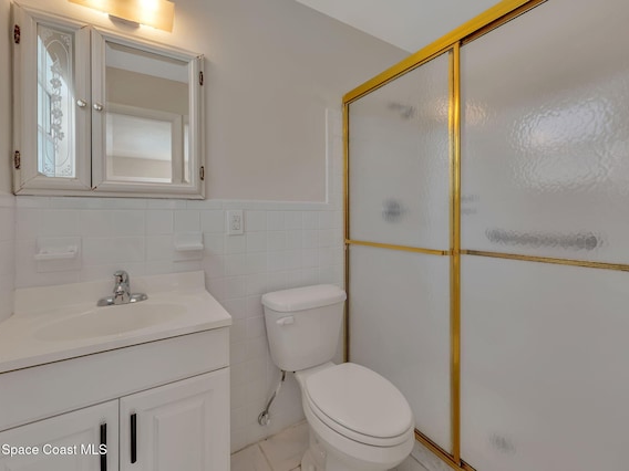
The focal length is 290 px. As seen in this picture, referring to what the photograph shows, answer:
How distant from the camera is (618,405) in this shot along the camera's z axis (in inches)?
32.8

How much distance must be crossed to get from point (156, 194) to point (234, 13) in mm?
958

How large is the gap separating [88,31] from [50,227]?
757 millimetres

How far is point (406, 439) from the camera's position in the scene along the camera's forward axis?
97 cm

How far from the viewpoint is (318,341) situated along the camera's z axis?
1.40m

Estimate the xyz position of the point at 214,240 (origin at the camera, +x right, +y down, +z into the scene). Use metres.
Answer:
(-0.47, 0.02, 1.35)

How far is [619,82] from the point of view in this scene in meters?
0.79

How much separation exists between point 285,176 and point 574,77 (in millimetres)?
1163

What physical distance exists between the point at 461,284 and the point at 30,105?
1.75 metres

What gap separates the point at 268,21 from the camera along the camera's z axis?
149cm

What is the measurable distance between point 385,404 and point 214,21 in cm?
181

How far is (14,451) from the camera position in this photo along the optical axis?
26.8 inches

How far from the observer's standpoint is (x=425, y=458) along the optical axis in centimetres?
133

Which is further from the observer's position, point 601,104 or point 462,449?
point 462,449

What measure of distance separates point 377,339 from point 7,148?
1769 mm

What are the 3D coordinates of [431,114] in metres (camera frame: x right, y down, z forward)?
(0.51, -0.54, 1.28)

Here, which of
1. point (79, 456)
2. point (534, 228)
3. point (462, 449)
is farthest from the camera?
point (462, 449)

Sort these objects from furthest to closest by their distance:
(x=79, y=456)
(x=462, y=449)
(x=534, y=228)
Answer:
(x=462, y=449) → (x=534, y=228) → (x=79, y=456)

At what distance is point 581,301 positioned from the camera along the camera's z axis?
2.91 ft

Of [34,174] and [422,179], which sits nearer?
[34,174]

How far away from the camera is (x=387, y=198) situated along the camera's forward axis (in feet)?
4.98

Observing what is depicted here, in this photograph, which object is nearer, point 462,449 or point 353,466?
point 353,466

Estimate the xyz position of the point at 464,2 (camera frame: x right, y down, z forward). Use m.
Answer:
(0.83, -1.29, 1.60)
